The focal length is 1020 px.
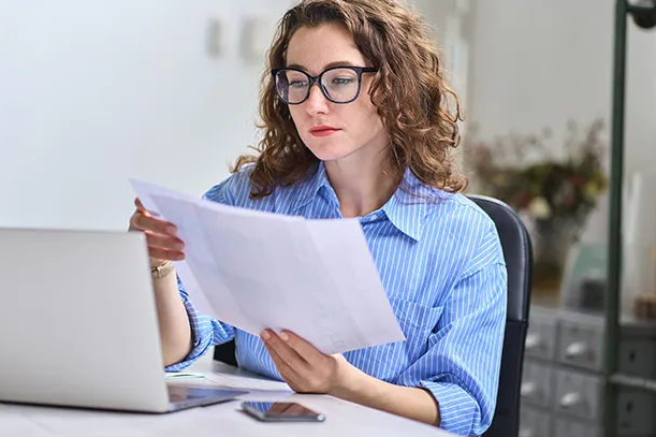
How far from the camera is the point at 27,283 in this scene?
0.96m

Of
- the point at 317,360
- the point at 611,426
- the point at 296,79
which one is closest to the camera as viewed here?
the point at 317,360

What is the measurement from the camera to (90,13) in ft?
10.6

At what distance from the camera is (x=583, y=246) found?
9.97ft

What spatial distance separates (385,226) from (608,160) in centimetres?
202

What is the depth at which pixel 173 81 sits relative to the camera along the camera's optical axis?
3356 mm

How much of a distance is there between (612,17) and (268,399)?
2595mm

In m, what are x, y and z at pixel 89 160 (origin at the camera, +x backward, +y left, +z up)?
(-3.23, 0.76, 0.18)

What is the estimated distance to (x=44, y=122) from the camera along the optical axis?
10.4 feet

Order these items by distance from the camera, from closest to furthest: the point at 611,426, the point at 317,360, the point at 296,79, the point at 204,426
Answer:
the point at 204,426 < the point at 317,360 < the point at 296,79 < the point at 611,426

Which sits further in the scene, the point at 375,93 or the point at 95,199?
the point at 95,199

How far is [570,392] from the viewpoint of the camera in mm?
2860

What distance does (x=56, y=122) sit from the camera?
318 cm

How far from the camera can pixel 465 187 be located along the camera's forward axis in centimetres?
159

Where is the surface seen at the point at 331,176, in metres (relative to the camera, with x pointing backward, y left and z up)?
(-1.55, 0.00, 0.06)

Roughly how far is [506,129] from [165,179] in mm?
1300

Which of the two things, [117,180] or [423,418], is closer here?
[423,418]

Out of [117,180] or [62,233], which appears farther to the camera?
[117,180]

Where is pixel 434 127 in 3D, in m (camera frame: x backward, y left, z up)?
(-1.58, -0.16, 0.14)

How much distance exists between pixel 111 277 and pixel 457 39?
325 cm

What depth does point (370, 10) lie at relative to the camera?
1.50 metres

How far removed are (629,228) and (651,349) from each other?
405 mm

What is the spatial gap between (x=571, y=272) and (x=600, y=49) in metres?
0.80
